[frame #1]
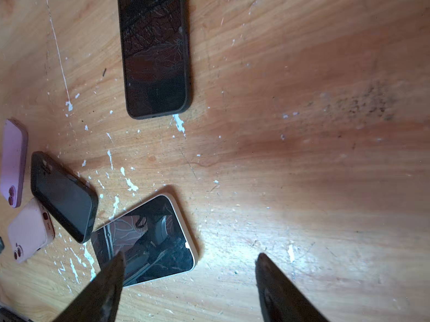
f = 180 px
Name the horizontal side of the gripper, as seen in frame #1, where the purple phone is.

left

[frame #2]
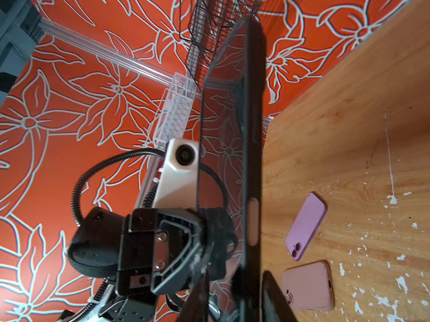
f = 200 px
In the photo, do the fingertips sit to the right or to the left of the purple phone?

left

